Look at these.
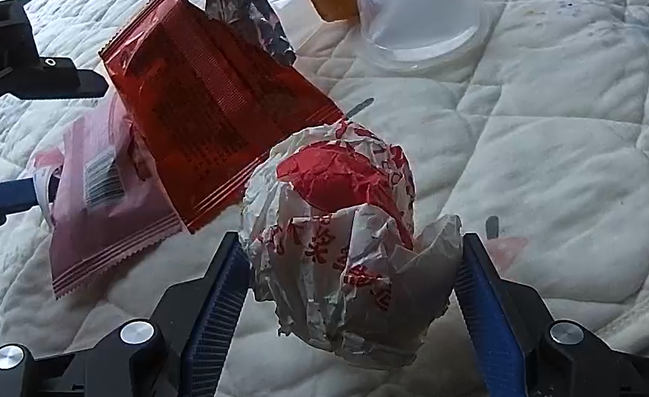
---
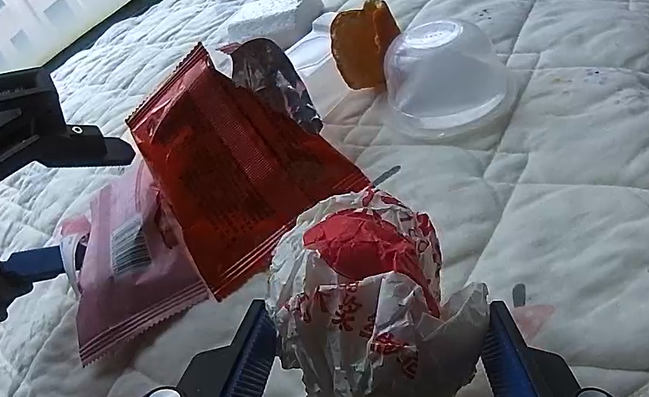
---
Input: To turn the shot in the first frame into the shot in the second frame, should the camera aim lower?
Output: No.
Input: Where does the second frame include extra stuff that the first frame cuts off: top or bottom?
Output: Top.
